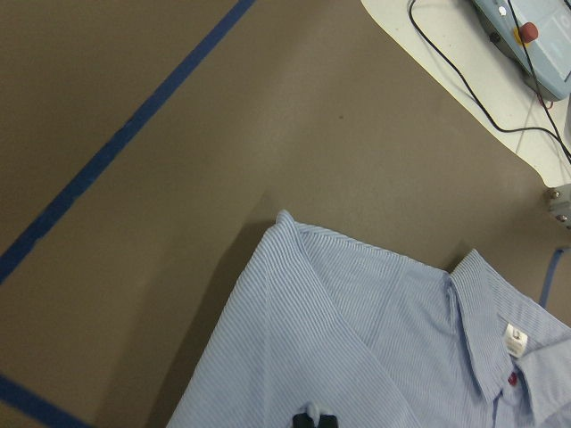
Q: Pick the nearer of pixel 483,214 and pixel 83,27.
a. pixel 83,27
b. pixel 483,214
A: a
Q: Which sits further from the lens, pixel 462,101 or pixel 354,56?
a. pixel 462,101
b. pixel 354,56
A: a
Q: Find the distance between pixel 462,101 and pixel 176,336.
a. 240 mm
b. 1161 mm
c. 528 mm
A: c
